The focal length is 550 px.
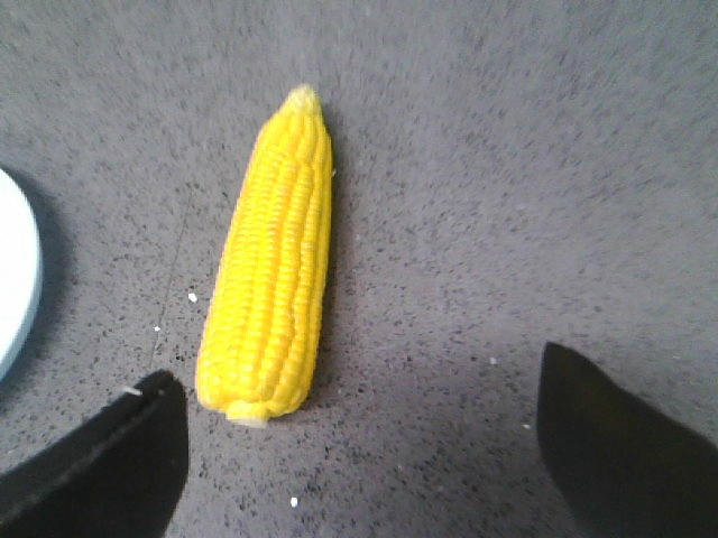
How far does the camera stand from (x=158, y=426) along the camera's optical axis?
102 millimetres

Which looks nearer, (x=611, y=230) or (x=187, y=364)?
(x=187, y=364)

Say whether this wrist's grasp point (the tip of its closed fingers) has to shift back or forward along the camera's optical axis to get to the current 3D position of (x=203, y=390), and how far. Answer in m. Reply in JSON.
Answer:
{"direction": "forward", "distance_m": 0.108}

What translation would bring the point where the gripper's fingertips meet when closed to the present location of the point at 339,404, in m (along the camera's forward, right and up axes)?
(0.141, -0.010, -0.037)

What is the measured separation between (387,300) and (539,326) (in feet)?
0.246

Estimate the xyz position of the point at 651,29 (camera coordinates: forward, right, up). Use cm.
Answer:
(36.0, 19.1, 14.6)

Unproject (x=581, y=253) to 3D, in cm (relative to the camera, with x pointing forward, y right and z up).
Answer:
(28.8, 11.8, 0.1)

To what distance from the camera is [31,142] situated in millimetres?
331

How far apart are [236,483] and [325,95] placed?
0.224 metres

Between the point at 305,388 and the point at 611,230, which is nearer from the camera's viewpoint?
the point at 305,388

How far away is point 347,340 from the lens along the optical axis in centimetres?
27.2

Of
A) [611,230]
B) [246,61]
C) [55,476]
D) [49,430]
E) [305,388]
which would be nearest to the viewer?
[55,476]

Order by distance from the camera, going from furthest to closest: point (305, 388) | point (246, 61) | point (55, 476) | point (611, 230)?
point (246, 61) → point (611, 230) → point (305, 388) → point (55, 476)

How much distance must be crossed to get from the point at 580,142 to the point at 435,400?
0.568ft

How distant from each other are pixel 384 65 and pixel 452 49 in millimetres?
46

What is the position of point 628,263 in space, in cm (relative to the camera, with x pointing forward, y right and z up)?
(28.5, 14.0, -0.4)

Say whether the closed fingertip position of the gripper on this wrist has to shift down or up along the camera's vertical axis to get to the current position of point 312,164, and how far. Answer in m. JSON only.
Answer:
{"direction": "up", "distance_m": 0.077}

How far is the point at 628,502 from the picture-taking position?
3.35 inches

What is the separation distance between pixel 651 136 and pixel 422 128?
0.131 meters

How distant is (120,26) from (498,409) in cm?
33.9

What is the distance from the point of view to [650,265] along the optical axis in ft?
0.933

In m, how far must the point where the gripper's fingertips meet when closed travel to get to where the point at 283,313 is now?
0.119

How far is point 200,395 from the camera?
22.7 cm

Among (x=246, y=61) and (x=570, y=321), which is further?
(x=246, y=61)

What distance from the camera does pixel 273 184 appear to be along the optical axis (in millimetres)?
260

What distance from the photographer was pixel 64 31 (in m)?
0.374

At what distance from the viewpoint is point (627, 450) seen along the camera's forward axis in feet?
0.278
